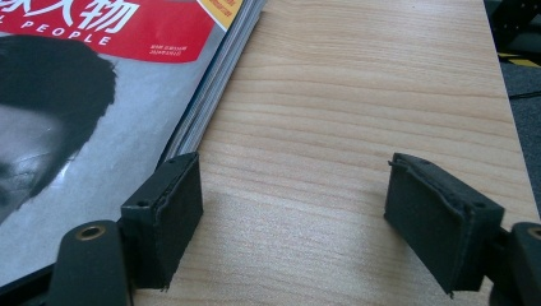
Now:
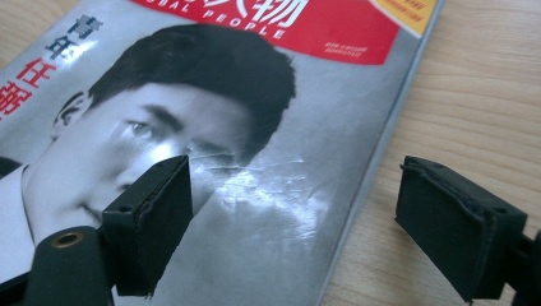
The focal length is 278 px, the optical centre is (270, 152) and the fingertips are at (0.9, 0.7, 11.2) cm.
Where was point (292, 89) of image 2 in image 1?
[111, 95]
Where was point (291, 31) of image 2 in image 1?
[117, 36]
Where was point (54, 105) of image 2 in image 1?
out of view
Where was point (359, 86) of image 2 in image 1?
[174, 83]
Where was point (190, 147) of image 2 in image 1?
out of view
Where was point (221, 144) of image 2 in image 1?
[22, 164]
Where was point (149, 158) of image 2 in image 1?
out of view
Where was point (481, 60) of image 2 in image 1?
[301, 50]
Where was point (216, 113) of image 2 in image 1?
[21, 130]
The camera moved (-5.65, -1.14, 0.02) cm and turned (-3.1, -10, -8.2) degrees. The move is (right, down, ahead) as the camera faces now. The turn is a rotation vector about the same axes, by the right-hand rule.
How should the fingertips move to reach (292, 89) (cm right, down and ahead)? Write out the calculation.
Same point in image 1: (111, 95)
Lens distortion: small
Without the rotation = (111, 95) rotated by (3.1, 10, 8.2) degrees = (178, 67)
Disparity in x = 178 - 292 = -114 px
Pixels from centre = 178 - 270 = -92 px
Depth = (focal length * move right - pixels from centre * move ahead) / disparity = (278 * (-5.65) - (-92) * 0.02) / (-114) = (-1570.7 - (-1.84)) / (-114) = -1568.86 / (-114) = 13.8 cm
Right of the camera = (x - centre x) * depth / focal length = (292 - 270) * 13.8 / 278 = 1.1 cm
Down from the camera = (y - centre y) * depth / focal length = (89 - 152) * 13.8 / 278 = -3.1 cm
From the fingertips = (right, down, depth) - fingertips = (1.1, -3.1, 13.8) - (0.9, 0.7, 11.2) = (0.2, -3.8, 2.6) cm
Between the fingers? no
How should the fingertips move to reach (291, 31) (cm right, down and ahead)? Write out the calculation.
Same point in image 1: (117, 36)
Lens distortion: small
Without the rotation = (117, 36) rotated by (3.1, 10, 8.2) degrees = (190, 10)
Disparity in x = 190 - 291 = -101 px
Pixels from centre = 190 - 270 = -80 px
Depth = (focal length * move right - pixels from centre * move ahead) / disparity = (278 * (-5.65) - (-80) * 0.02) / (-101) = (-1570.7 - (-1.6)) / (-101) = -1569.1 / (-101) = 15.5 cm
Right of the camera = (x - centre x) * depth / focal length = (291 - 270) * 15.5 / 278 = 1.2 cm
Down from the camera = (y - centre y) * depth / focal length = (31 - 152) * 15.5 / 278 = -6.7 cm
From the fingertips = (right, down, depth) - fingertips = (1.2, -6.7, 15.5) - (0.9, 0.7, 11.2) = (0.3, -7.4, 4.3) cm
Between the fingers? no
